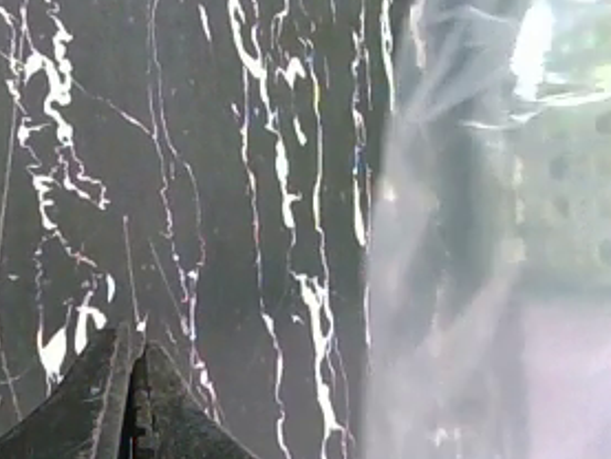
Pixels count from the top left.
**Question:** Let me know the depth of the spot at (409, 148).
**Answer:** The camera's distance to the spot at (409, 148) comes out to 41.2 centimeters.

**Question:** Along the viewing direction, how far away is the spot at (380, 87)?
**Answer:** The picture puts the spot at (380, 87) at a depth of 38.2 centimeters.

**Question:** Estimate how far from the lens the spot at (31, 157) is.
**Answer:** The z-distance from the camera to the spot at (31, 157) is 16.9 centimeters.

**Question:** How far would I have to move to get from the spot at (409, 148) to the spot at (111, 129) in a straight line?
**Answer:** As the crow flies, the spot at (409, 148) to the spot at (111, 129) is 23.5 centimeters.

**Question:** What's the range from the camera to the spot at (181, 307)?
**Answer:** From the viewpoint of this photo, the spot at (181, 307) is 22.3 centimeters away.

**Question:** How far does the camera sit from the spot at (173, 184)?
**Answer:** Seen from the camera, the spot at (173, 184) lies at a depth of 22.1 centimeters.

